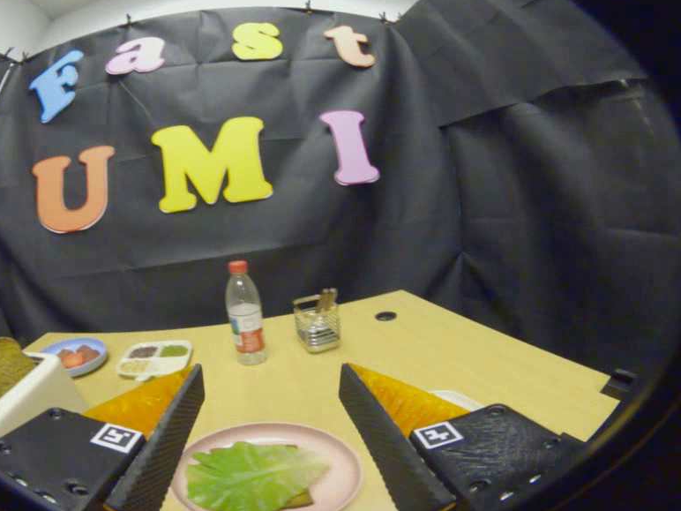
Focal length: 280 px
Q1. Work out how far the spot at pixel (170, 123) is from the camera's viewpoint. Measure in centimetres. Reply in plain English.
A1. I'd say 70.8 cm.

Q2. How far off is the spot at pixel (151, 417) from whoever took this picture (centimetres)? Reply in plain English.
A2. The camera is 7.2 cm from the spot at pixel (151, 417).

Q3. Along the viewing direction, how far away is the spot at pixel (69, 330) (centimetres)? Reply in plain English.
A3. Roughly 58.2 cm.

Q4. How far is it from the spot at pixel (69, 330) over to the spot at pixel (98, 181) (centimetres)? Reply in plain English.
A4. Straight line: 59.9 cm.

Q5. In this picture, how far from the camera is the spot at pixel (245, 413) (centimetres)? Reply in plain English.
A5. Looks like 34.3 cm.

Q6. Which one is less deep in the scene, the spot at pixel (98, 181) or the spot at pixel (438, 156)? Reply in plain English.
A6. Looks like the spot at pixel (98, 181).

